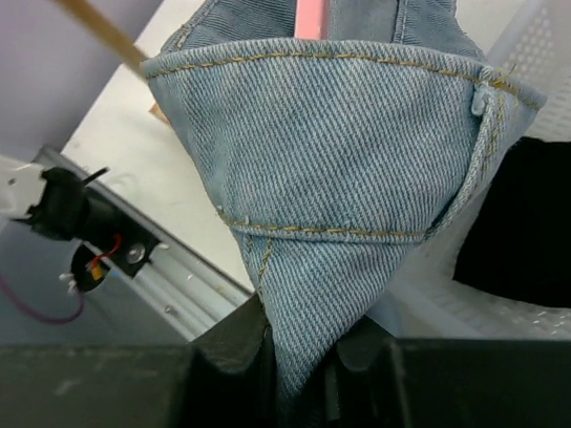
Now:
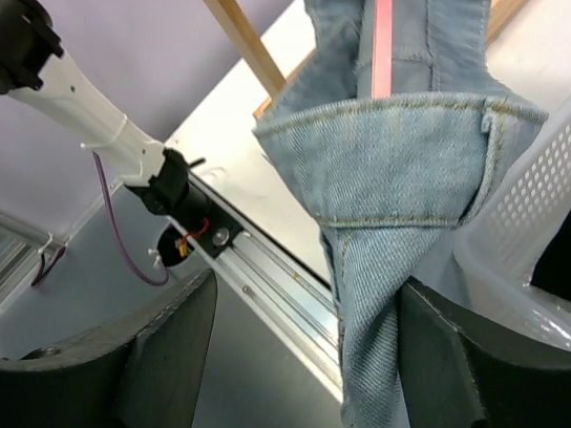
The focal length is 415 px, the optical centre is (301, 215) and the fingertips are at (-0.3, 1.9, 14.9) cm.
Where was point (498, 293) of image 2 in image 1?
[415, 308]
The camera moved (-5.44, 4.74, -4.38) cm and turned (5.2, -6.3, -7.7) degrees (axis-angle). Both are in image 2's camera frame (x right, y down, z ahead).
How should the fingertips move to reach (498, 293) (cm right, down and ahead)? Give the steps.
Match in image 1: (415, 308)
Lens distortion: small
Corrected for the turn = (415, 308) rotated by (-5.2, 6.3, 7.7) degrees = (452, 371)
Shift in y = 371 - 293 = 78 px
Pixels from centre = 371 - 215 = 156 px
Depth = (focal length * move down - pixels from centre * move ahead) / shift = (415 * 4.74 - 156 * (-4.38)) / 78 = (1967.1 - (-683.28)) / 78 = 2650.38 / 78 = 34.0 cm
Right of the camera: about 16.3 cm
Down from the camera: about 6.4 cm
Offset = (right, down, depth) - fingertips = (16.3, 6.4, 34.0) - (-0.3, 1.9, 14.9) = (16.6, 4.5, 19.1) cm
Between the fingers? no
